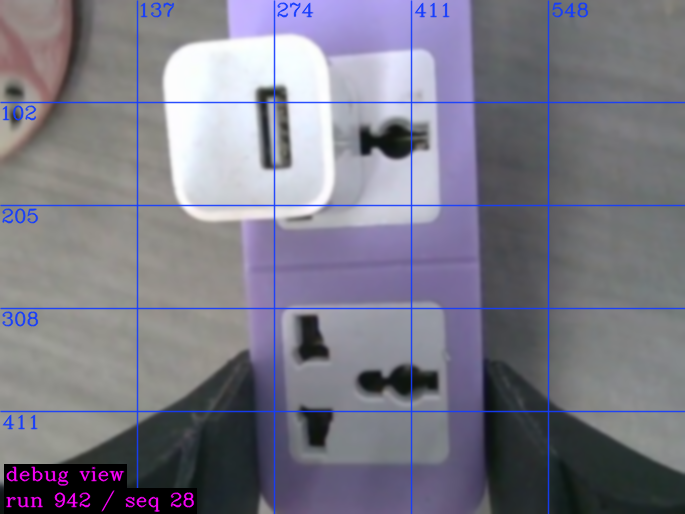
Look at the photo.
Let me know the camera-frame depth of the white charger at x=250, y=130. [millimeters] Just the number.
93
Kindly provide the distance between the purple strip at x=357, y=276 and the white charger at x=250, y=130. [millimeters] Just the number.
38
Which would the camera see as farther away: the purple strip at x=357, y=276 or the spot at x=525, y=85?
spot at x=525, y=85
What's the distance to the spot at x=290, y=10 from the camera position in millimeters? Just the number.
117
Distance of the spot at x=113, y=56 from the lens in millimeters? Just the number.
171
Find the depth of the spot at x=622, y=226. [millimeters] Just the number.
142
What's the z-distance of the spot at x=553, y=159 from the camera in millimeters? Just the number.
145
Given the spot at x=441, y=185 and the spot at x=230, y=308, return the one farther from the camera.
spot at x=230, y=308
